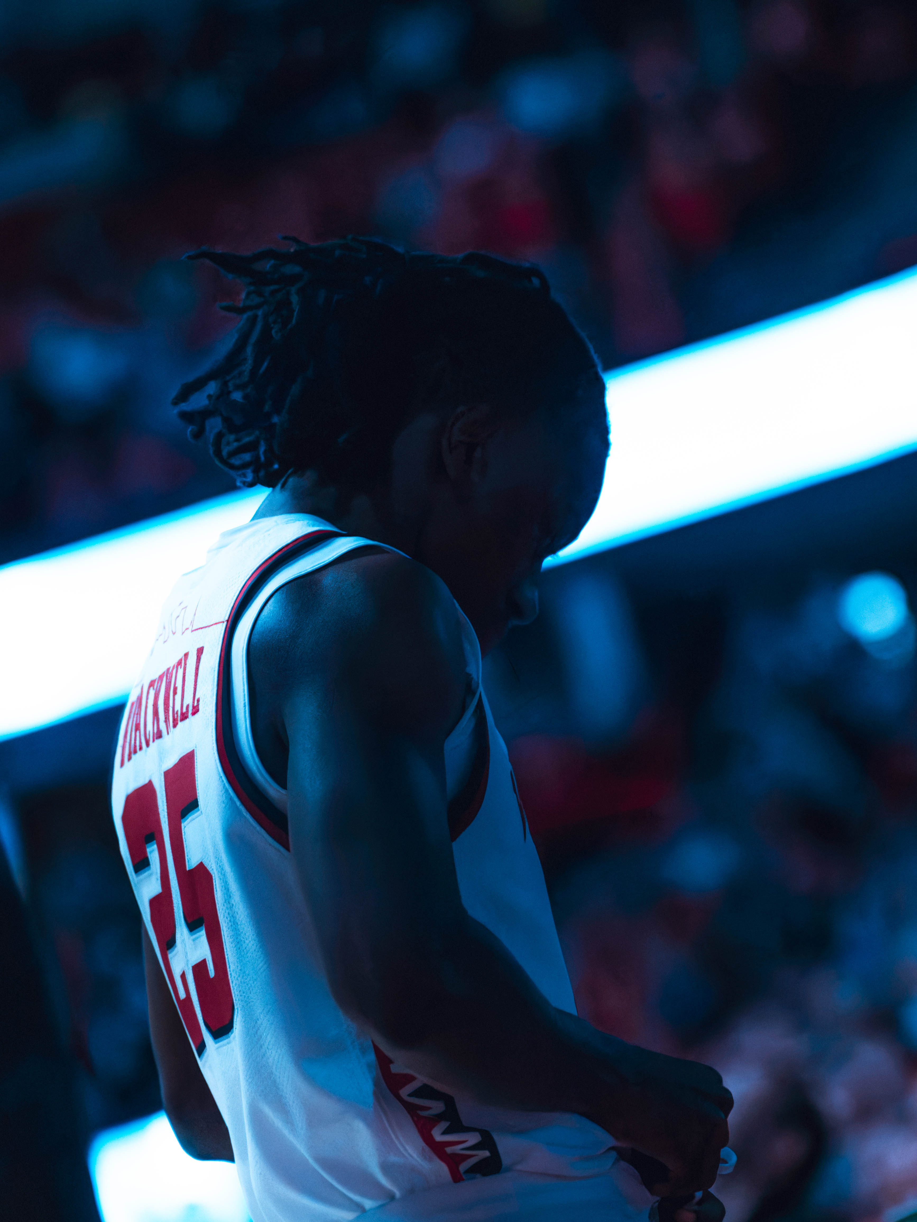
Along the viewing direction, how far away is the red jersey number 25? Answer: 102.2 cm
